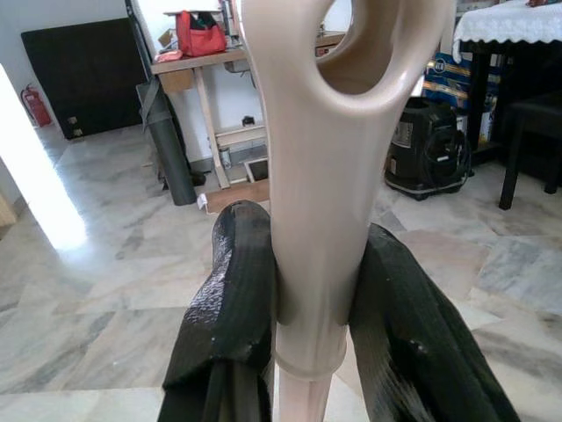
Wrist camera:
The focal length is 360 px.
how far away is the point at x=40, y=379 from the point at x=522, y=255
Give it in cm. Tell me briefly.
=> roughly 152.9 cm
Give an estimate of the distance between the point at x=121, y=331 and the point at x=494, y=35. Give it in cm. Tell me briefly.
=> Looks like 165.9 cm.
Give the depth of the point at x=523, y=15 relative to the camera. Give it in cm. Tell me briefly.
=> 121.6 cm or so.
